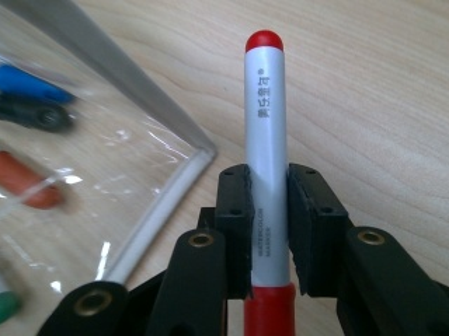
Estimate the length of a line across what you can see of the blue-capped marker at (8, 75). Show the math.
Real size: about 1.5 cm
Edge pixels: (4, 91), (11, 66)
Size in the image = sqrt((11 - 4)^2 + (91 - 66)^2) = 26 px
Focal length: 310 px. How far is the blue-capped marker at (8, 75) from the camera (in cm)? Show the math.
Distance from the camera = focal length * real size / size in the image = 310 * 1.5 / 26 = 17.9 cm
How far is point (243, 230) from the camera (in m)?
0.08
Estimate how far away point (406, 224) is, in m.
0.14
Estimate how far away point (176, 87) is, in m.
0.17
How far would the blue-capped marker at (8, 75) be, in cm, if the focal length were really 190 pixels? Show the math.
Distance from the camera = focal length * real size / size in the image = 190 * 1.5 / 26 = 11.0 cm
